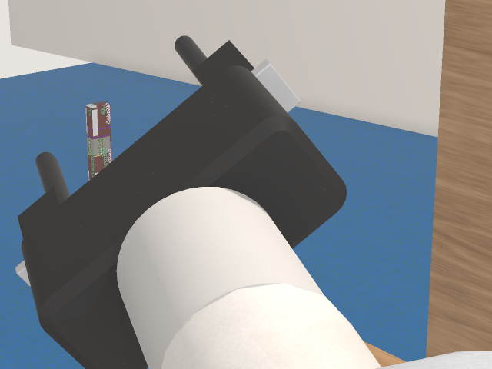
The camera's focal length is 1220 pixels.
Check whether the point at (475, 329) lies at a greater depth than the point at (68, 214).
Yep.
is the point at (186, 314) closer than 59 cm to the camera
Yep.
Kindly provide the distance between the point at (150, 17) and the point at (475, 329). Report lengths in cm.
380.8
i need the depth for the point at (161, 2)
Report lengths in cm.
458.0
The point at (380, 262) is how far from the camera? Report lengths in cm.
294.8
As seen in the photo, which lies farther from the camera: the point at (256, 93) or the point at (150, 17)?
point at (150, 17)
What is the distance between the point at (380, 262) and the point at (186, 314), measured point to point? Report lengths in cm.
265.6
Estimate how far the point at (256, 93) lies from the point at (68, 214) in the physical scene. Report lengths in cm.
7.8
